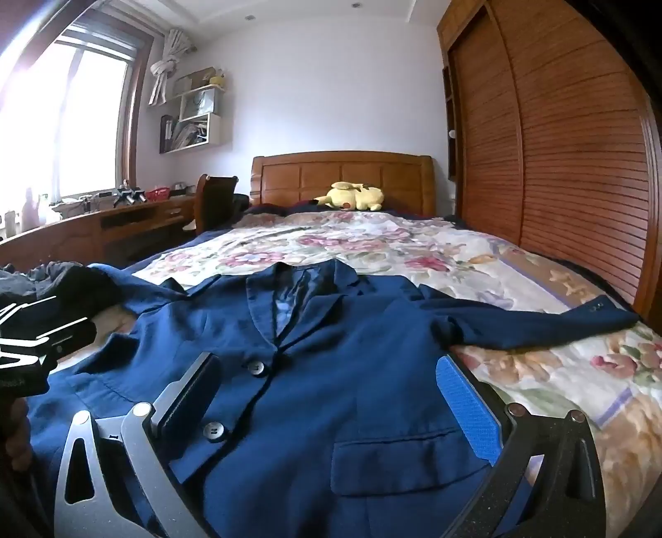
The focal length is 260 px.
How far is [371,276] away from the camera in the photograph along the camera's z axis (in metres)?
0.526

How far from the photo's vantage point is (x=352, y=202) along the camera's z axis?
169.2cm

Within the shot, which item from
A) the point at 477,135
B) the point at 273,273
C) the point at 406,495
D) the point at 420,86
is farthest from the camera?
the point at 420,86

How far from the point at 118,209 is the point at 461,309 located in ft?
5.221

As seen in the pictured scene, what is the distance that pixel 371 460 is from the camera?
15.2 cm

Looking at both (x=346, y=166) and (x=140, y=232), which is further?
(x=346, y=166)

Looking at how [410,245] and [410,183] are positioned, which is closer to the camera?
[410,245]

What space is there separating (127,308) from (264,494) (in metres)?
0.451

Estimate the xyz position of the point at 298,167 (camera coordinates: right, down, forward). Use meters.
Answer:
(-0.258, -0.932, 1.859)

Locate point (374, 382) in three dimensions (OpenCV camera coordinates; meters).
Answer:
(0.040, 0.089, 0.238)

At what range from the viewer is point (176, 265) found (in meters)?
0.690

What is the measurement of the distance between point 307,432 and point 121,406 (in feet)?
0.649

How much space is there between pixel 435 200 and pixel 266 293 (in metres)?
1.766

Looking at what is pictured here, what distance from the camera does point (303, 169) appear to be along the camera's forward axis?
1859mm

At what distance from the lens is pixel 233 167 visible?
1.940m

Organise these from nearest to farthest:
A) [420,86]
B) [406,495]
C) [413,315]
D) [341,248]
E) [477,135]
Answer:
[406,495] → [413,315] → [341,248] → [477,135] → [420,86]

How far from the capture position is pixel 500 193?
1.079 metres

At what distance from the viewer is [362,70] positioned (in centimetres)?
156.0

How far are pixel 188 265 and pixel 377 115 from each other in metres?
1.818

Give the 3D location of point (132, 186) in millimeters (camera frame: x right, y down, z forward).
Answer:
(-1506, -771, 1437)

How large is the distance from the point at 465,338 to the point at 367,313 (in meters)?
0.149

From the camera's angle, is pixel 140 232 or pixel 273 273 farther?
pixel 140 232

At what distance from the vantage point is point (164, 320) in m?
0.335
